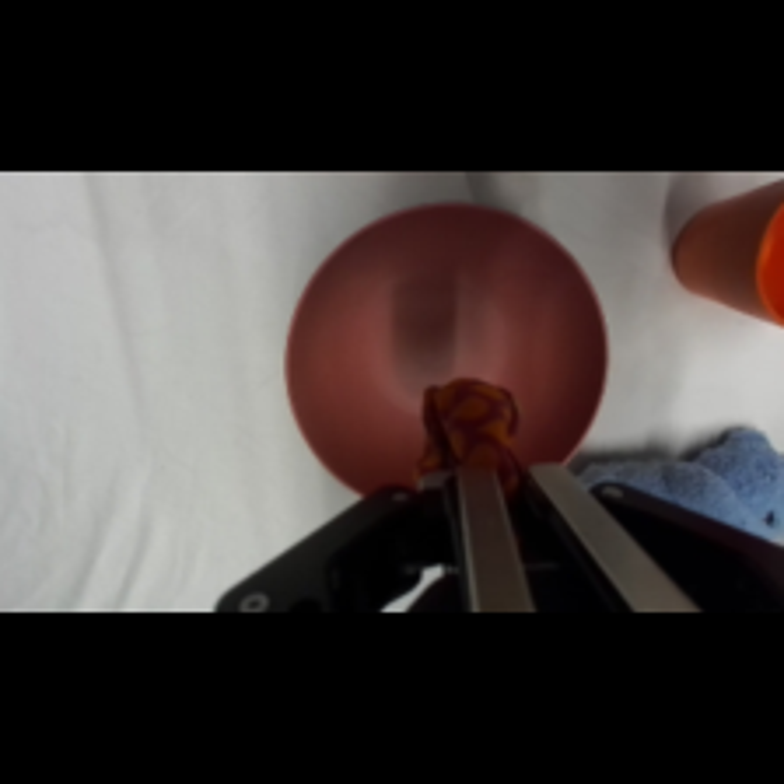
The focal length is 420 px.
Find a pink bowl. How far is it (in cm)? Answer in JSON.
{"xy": [376, 316], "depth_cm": 27.0}
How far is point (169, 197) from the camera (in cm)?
25.7
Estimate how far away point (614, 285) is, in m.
0.268
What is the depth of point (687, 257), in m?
0.245
